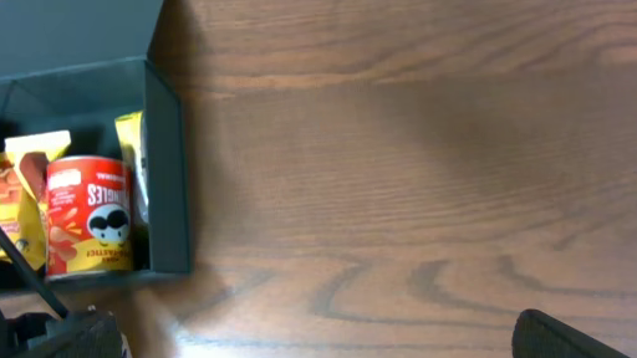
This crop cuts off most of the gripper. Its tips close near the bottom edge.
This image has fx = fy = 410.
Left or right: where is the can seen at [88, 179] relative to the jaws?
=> The lateral correction needed for the can is to the left.
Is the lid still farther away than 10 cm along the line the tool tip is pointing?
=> yes
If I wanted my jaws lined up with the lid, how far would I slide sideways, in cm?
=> The left-right offset of the lid with respect to the end effector is 24 cm to the left.
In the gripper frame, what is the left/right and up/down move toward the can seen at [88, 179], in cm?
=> The in-plane displacement from the gripper axis to the can seen at [88, 179] amounts to 18 cm to the left and 6 cm down.
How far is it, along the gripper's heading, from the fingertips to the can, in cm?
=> The forward distance from the fingertips along the tool axis to the can is 23 cm.
